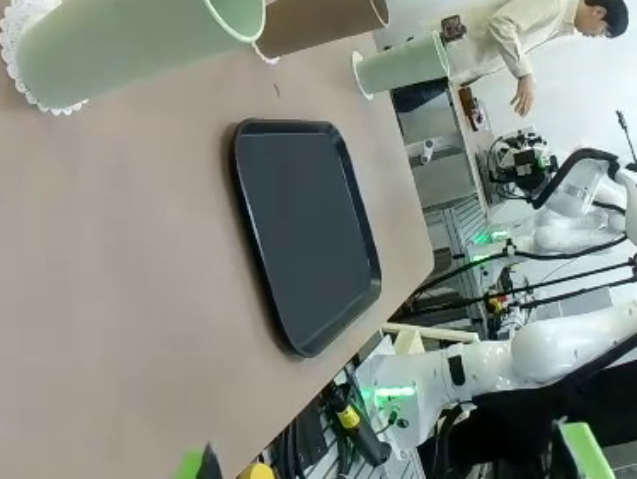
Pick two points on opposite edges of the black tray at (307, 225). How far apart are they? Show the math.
Real span ~ 27.2 cm
Opposite edges: (278, 122), (338, 332)
Apparent span = sqrt((338 - 278)**2 + (332 - 122)**2) = 218 px
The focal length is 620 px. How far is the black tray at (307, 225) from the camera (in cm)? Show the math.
Distance = focal length * real span / apparent span = 620 * 27.2 / 218 = 77.4 cm
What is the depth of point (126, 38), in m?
0.32
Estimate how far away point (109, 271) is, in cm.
40.0
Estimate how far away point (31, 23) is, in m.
0.36
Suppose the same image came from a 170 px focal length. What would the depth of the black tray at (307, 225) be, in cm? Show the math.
Distance = focal length * real span / apparent span = 170 * 27.2 / 218 = 21.2 cm
